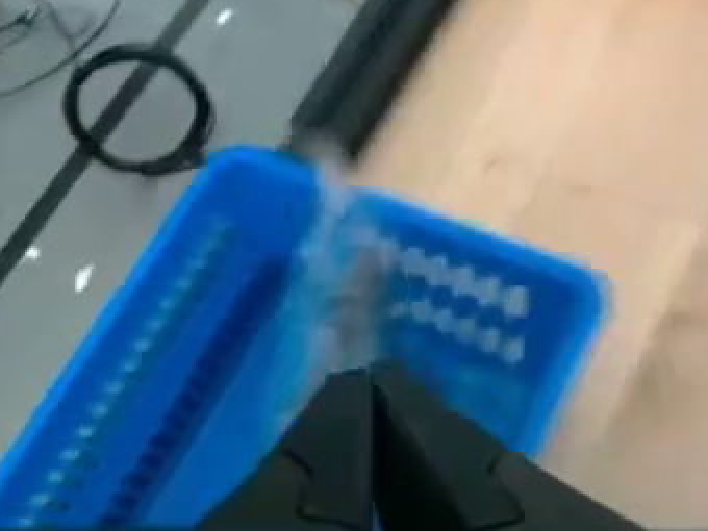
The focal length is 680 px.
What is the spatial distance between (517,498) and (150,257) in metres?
0.133

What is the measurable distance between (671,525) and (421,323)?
78 millimetres

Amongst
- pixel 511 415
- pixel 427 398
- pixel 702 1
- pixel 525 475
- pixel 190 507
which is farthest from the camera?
pixel 702 1

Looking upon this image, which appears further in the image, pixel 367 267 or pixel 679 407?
pixel 679 407

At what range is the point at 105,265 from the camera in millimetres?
1347

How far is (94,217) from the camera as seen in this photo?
1.414 meters

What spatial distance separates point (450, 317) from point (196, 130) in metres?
1.289

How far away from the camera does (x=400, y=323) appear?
0.176 meters

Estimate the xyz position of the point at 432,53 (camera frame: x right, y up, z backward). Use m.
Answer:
(0.030, 0.082, -0.265)

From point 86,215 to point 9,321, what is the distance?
276mm

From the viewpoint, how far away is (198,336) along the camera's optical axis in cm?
19.6

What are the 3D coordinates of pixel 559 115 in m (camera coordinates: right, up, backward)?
(0.069, 0.051, -0.235)

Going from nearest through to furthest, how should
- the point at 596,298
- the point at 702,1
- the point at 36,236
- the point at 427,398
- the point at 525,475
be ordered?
the point at 525,475 → the point at 427,398 → the point at 596,298 → the point at 702,1 → the point at 36,236

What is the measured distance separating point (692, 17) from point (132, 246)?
4.087 feet

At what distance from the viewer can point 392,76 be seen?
0.253 metres

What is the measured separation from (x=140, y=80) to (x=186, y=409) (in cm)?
149.9

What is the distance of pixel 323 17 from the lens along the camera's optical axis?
58.24 inches

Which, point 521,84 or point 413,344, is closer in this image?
point 413,344

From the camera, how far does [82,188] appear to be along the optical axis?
4.822 ft

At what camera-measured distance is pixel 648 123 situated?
0.224 m

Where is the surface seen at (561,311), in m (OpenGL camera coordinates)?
(0.045, -0.010, -0.153)

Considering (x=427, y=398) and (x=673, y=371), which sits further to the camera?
(x=673, y=371)

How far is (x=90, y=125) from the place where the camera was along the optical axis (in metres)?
1.520
